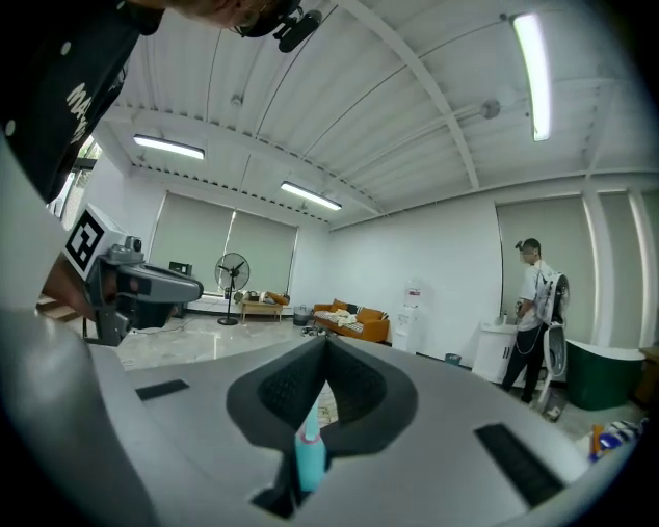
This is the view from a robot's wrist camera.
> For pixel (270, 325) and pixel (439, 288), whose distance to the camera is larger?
I think pixel (270, 325).
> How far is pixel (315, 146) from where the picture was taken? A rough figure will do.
1.8 meters from the camera.
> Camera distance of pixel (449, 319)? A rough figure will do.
It's about 2.0 meters away.
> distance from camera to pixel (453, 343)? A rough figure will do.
Around 1.8 meters.
